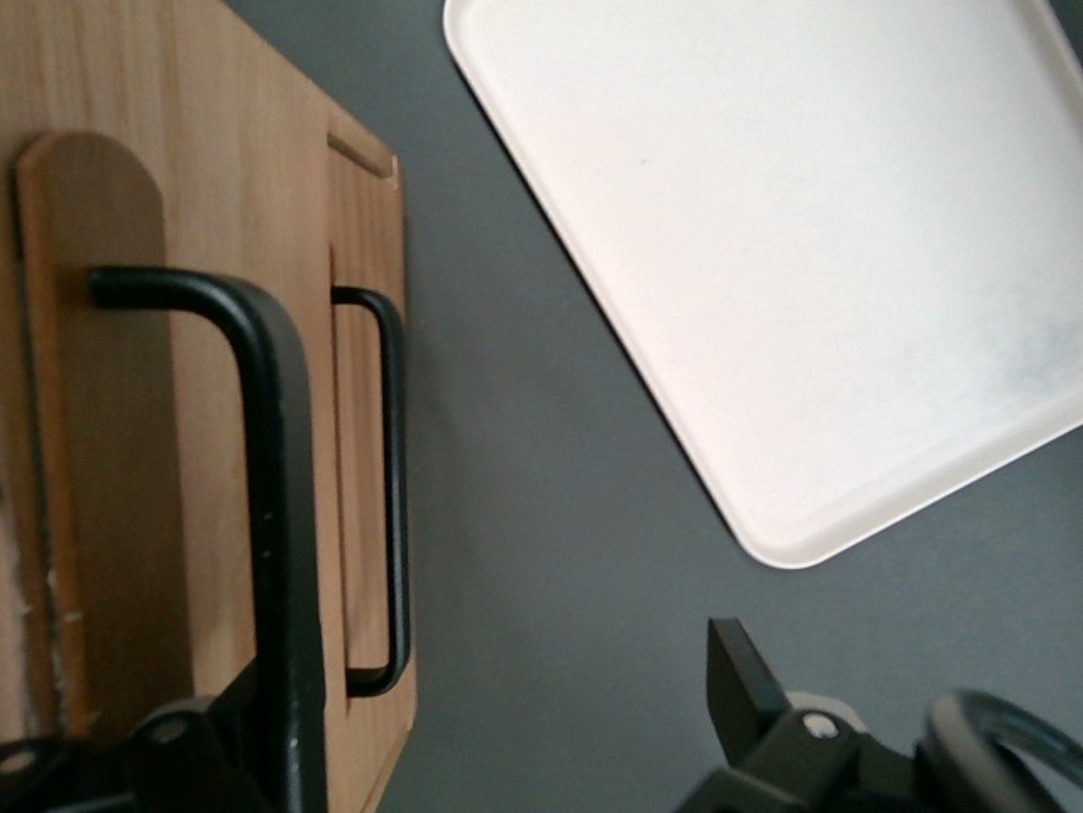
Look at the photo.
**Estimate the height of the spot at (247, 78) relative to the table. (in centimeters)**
It's 18.7 cm up.

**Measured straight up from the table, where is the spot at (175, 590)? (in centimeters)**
Its height is 25.3 cm.

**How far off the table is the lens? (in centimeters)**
It's 37.7 cm up.

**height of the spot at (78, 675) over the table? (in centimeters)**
Its height is 28.0 cm.

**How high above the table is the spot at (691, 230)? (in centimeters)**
Its height is 0.0 cm.

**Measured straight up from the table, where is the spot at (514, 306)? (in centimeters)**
Its height is 0.0 cm.

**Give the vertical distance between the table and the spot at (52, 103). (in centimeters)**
It's 26.3 cm up.

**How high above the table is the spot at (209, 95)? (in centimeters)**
It's 21.0 cm up.

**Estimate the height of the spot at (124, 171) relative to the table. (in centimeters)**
It's 25.0 cm up.

